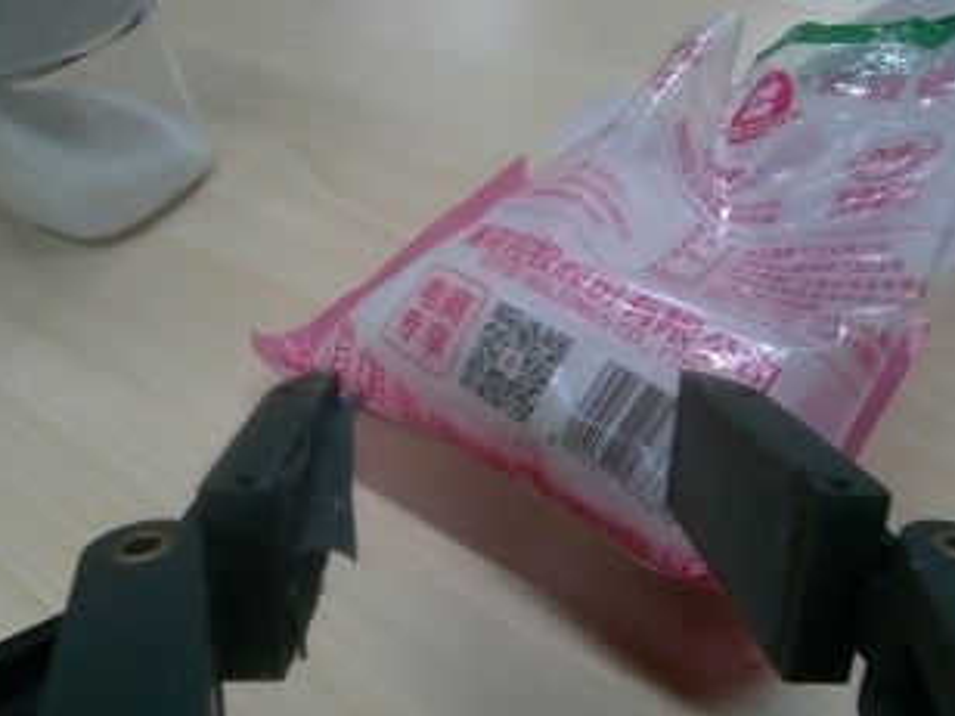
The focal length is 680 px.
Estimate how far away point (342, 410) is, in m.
0.101
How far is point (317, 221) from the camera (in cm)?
25.7
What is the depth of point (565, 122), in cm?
28.7
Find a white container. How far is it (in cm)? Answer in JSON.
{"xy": [51, 82], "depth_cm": 21.3}
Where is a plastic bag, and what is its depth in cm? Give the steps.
Position in the image: (736, 240)
Opposite edges: (624, 110), (861, 444)
Size in pixels = sqrt((861 - 624)^2 + (444 - 110)^2) = 410 px
Actual size: about 10.0 cm
Distance from the camera = focal length * actual size / size in pixels = 680 * 10.0 / 410 = 16.6 cm
